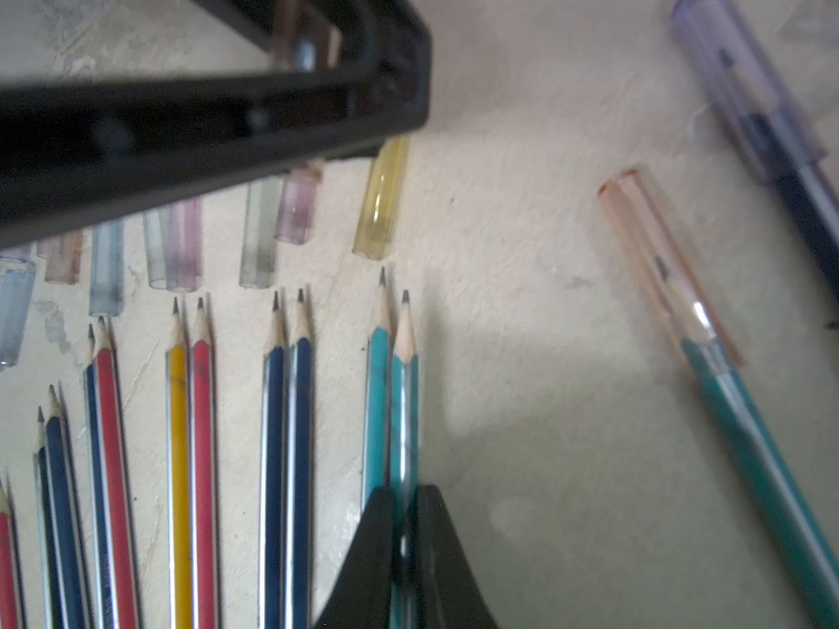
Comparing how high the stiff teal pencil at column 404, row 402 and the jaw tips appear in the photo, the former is higher.
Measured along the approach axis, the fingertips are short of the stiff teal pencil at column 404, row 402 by 0.02 metres.
